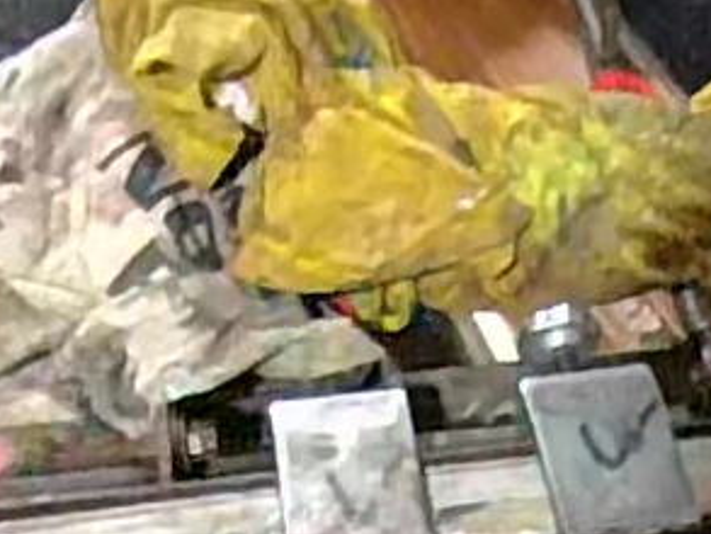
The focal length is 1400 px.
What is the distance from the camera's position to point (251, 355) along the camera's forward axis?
55.5 centimetres

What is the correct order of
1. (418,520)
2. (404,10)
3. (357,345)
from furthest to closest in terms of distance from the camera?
(404,10) → (357,345) → (418,520)

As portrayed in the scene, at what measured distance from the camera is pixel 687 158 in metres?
0.606

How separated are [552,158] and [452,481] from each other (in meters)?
0.166

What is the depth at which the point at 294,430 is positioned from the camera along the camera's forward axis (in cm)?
53.0

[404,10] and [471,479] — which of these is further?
[404,10]

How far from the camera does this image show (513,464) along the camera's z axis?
0.540 metres

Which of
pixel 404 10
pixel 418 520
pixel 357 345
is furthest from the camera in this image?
pixel 404 10

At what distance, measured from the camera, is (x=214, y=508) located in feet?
1.732

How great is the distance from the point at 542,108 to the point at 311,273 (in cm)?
13.9

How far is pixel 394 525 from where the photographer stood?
499 mm

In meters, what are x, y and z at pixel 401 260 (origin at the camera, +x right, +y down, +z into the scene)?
(0.019, -0.003, 0.589)

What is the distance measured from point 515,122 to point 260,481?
21.1 centimetres

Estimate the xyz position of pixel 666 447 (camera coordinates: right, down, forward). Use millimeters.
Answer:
(117, 68, 520)

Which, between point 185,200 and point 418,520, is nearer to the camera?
point 418,520

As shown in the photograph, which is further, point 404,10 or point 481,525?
point 404,10

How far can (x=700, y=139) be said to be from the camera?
608 millimetres

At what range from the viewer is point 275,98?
2.021 ft

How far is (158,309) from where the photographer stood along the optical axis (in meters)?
0.570

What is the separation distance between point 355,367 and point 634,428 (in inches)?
4.65

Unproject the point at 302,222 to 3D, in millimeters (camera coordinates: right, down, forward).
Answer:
(-22, -19, 591)

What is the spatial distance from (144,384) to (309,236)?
0.301 ft
